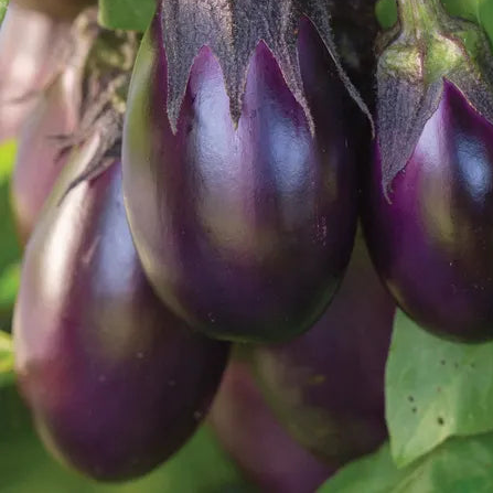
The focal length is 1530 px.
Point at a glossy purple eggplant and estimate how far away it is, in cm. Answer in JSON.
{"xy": [103, 338], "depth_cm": 49.3}
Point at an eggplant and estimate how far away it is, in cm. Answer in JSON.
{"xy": [242, 126], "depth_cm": 40.4}
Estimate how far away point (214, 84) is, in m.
0.41
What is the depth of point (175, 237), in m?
0.42
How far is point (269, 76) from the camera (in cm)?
40.8
